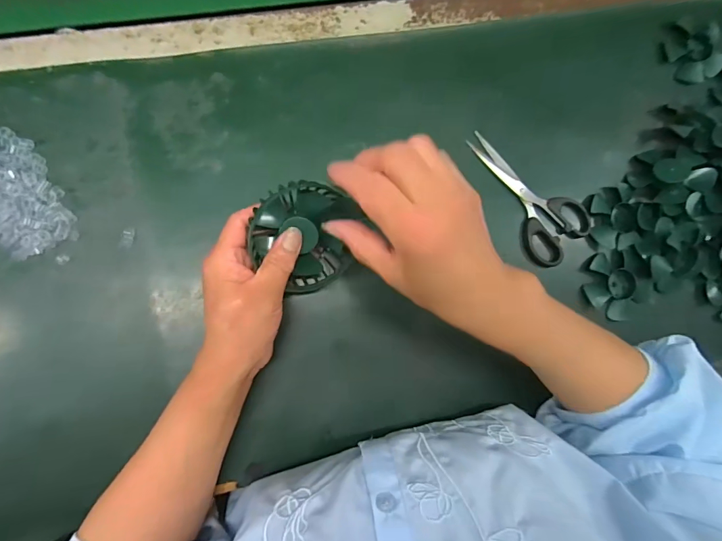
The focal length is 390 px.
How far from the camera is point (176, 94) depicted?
1.209ft

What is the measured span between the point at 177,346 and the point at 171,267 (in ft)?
0.238

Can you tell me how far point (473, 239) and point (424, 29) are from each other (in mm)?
279

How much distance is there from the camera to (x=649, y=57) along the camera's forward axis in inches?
17.22

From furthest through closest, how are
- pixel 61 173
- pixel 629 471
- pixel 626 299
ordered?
pixel 626 299 → pixel 61 173 → pixel 629 471

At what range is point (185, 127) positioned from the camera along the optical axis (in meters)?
0.368

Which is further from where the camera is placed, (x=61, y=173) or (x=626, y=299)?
(x=626, y=299)

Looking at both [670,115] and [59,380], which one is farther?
[670,115]

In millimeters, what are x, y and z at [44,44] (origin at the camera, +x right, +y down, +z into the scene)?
(-289, -206, 359)

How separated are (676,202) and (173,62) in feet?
1.711

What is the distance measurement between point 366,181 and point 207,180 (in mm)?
201

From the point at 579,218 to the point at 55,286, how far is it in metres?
0.508

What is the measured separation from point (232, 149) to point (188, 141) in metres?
0.041

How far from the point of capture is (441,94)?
1.304 ft

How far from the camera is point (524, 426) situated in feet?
1.028

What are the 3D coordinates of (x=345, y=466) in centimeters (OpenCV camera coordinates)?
(-1.1, 14.3, 28.7)

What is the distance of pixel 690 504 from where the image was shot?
244 mm

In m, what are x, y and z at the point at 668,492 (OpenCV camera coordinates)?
(0.196, 0.141, 0.251)

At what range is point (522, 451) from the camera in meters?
0.284

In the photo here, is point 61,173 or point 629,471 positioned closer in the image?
point 629,471

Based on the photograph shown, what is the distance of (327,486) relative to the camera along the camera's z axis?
10.68 inches

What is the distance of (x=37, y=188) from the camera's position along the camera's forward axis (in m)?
0.346

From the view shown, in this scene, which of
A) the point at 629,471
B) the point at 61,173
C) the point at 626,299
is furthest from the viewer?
the point at 626,299
